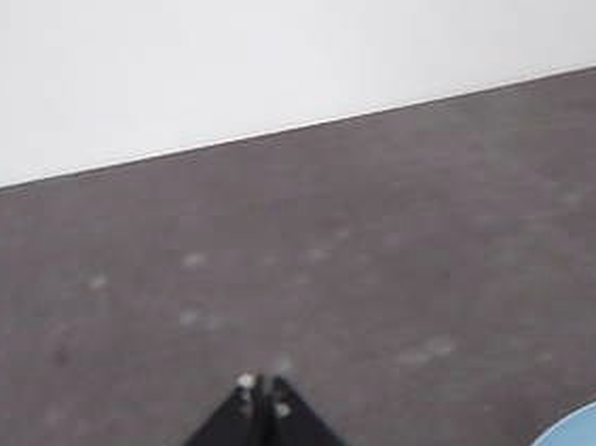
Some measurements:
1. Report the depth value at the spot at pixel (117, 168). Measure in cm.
79.4cm
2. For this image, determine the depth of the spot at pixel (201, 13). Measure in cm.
76.6cm
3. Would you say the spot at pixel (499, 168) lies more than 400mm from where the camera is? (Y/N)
Y
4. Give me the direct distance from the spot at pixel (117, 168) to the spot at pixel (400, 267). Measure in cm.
29.6cm
